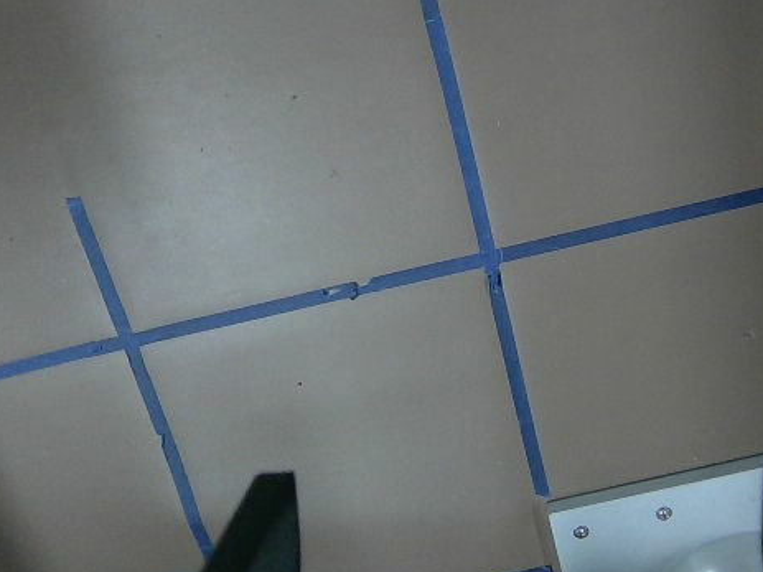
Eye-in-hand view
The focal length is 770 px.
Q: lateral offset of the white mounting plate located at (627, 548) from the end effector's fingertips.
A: 10.1 centimeters right
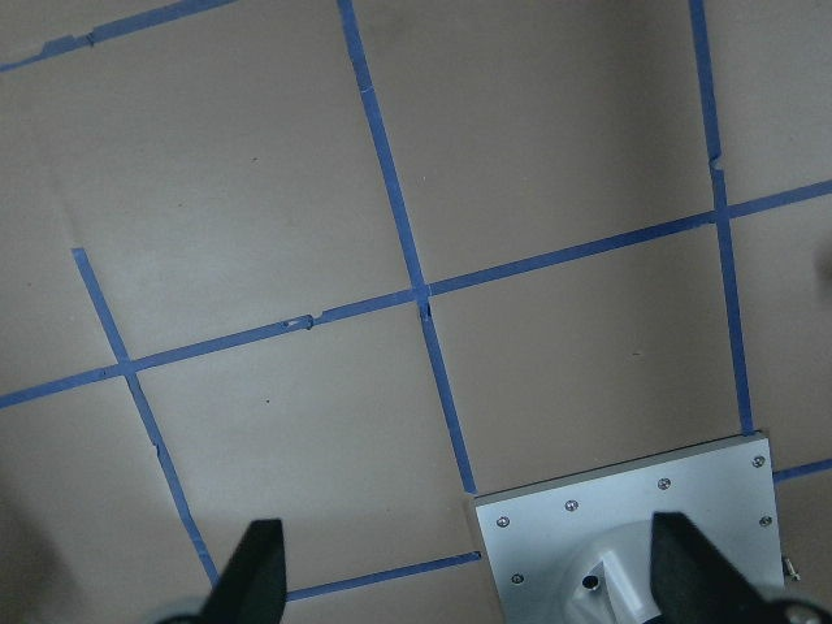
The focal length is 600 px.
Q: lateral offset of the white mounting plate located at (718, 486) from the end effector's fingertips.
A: 24.2 centimeters right
